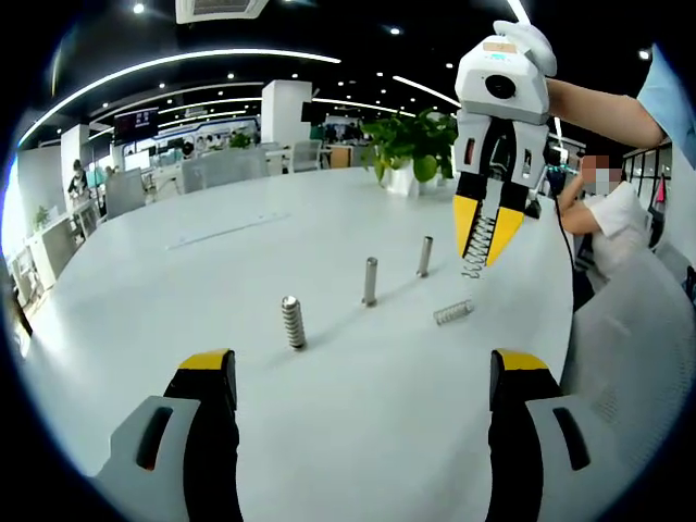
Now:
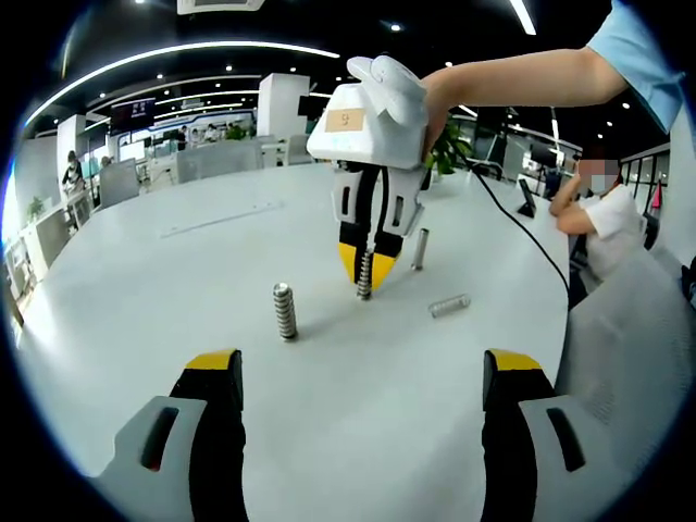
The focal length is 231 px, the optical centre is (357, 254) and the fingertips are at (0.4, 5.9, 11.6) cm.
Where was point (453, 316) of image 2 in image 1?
[458, 323]
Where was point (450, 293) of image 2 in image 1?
[455, 299]
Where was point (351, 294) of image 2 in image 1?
[356, 302]
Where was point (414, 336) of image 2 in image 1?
[419, 343]
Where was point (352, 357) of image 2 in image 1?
[358, 364]
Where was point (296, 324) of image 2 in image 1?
[304, 334]
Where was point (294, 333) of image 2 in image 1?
[302, 342]
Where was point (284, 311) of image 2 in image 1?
[292, 322]
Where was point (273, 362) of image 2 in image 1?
[282, 371]
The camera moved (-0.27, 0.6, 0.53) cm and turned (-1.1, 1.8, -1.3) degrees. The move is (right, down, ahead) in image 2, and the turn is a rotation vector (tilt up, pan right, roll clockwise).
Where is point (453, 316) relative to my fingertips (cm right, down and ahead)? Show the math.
Same point in image 1: (458, 323)
Lens distortion: small
With the camera's turn undone = (458, 323) rotated by (1.1, -1.8, 1.3) degrees = (447, 319)
Disparity in x = 447 - 453 = -6 px, too small to triangulate
Estimated depth ~ 23.1 cm
Right of the camera ~ 10.5 cm
Down from the camera ~ 6.9 cm
Offset = (right, down, depth) - fingertips = (10.5, 6.9, 23.1) - (0.4, 5.9, 11.6) = (10.1, 1.0, 11.5) cm
Would the fingertips close on that exact spot? no
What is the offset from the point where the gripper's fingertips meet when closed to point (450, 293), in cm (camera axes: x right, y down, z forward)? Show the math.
Same point in image 1: (455, 299)
Lens distortion: small
With the camera's turn undone = (455, 299) rotated by (1.1, -1.8, 1.3) degrees = (445, 296)
Disparity in x = 445 - 450 = -5 px, too small to triangulate
Estimated depth ~ 26.8 cm
Right of the camera ~ 11.5 cm
Down from the camera ~ 4.8 cm
Offset = (right, down, depth) - fingertips = (11.5, 4.8, 26.8) - (0.4, 5.9, 11.6) = (11.1, -1.1, 15.2) cm
Would the fingertips close on that exact spot? no
